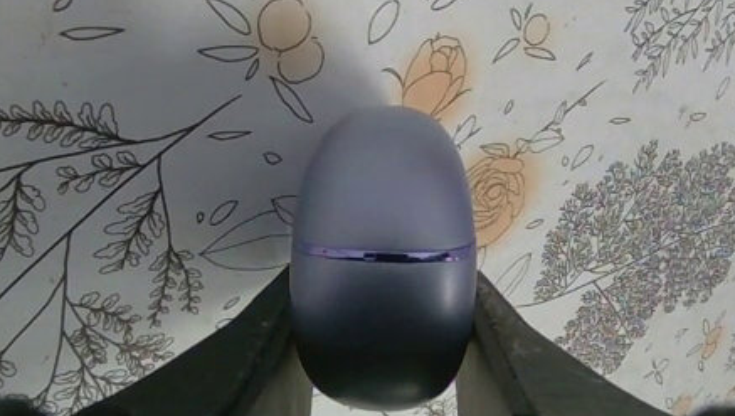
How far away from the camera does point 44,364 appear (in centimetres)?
13.6

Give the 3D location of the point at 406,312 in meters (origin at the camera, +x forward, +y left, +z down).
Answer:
(0.096, -0.005, 0.014)

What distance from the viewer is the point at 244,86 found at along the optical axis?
0.132 m

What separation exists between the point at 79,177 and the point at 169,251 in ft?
0.076

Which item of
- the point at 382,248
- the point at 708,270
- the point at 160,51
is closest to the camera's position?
the point at 382,248

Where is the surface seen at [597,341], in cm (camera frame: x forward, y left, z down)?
(24.2, -7.8, 4.5)

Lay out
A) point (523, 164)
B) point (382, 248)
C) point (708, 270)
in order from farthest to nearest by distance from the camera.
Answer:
point (708, 270) > point (523, 164) > point (382, 248)

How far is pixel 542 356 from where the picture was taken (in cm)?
9.3

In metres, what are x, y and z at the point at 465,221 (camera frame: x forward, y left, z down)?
(0.103, -0.014, 0.002)

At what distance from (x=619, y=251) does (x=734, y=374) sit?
0.144 metres

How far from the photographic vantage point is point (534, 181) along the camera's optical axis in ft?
0.615

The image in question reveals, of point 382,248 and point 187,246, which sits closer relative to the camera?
point 382,248

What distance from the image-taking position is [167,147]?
130 millimetres

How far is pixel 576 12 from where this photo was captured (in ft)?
0.552

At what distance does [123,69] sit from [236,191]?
0.033 m

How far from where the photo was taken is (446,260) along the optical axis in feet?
0.322

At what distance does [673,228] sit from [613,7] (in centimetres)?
9.3

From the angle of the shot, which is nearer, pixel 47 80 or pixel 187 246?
pixel 47 80

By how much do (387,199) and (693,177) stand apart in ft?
0.547

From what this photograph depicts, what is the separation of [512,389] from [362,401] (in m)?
0.028

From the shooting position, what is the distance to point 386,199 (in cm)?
9.8

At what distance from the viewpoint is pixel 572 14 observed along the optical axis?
16.8 centimetres

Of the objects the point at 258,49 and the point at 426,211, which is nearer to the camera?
the point at 426,211
